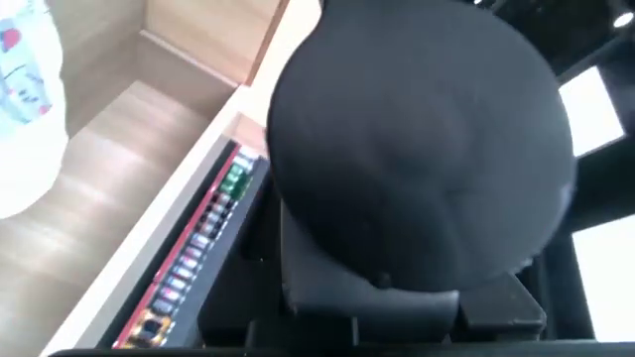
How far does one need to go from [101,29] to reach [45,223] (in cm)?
35.4

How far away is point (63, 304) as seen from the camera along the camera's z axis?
51.4cm

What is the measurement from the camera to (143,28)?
690mm

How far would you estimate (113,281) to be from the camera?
1.371 ft

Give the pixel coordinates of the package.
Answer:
(24,124)

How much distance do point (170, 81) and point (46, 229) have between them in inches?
15.88

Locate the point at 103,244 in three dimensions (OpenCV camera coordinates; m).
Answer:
(-0.389, 0.121, 0.580)

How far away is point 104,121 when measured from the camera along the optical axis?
2.253 ft

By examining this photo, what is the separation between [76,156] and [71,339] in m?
0.39

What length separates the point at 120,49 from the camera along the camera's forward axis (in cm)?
65.2

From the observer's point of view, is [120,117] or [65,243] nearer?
[65,243]

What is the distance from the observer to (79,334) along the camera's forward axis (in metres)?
0.38

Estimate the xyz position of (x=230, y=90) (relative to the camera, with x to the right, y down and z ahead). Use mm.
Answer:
(-200, -199, 737)

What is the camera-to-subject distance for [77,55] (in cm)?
54.3

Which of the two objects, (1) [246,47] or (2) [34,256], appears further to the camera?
(1) [246,47]

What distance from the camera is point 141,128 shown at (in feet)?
2.37

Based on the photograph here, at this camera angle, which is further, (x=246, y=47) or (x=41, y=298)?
(x=246, y=47)

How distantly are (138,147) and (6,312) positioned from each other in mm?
354
